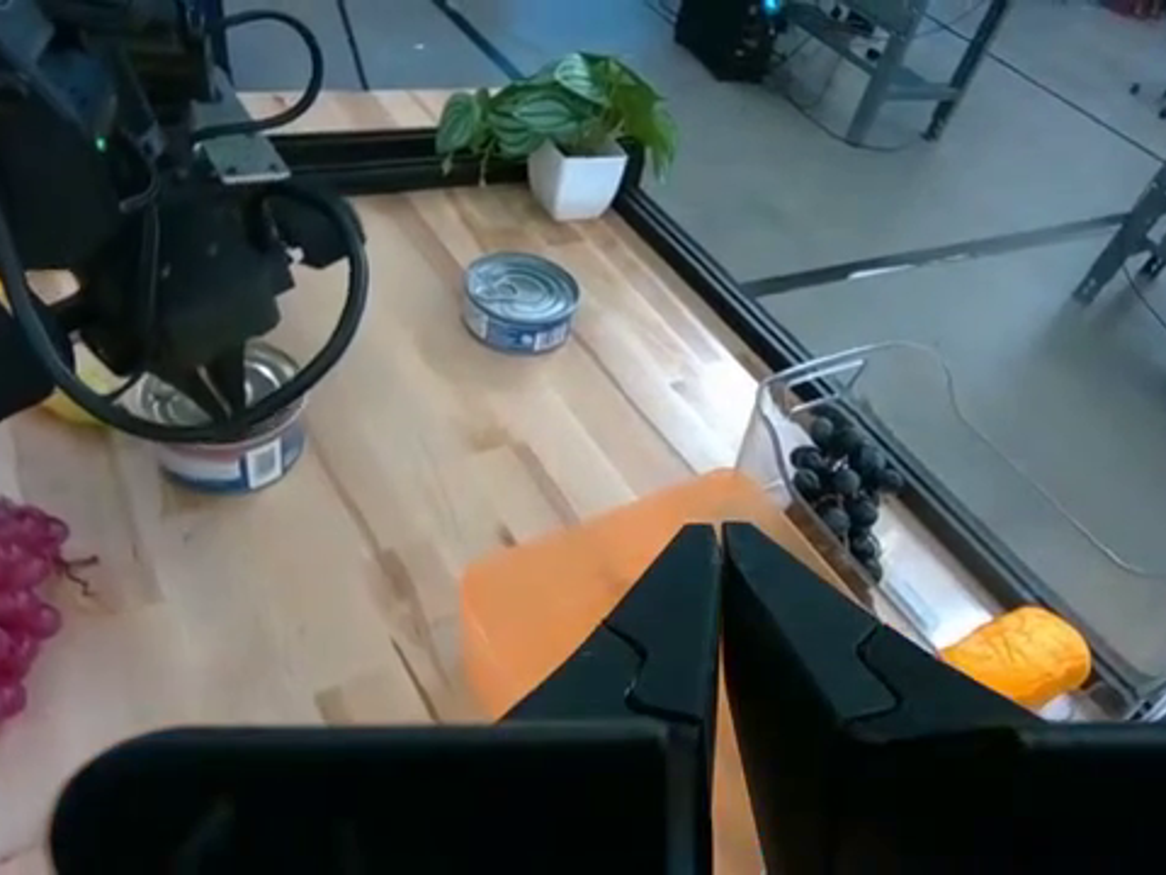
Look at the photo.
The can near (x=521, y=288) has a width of 8.0 cm.
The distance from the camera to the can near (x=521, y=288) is 58.7 cm.
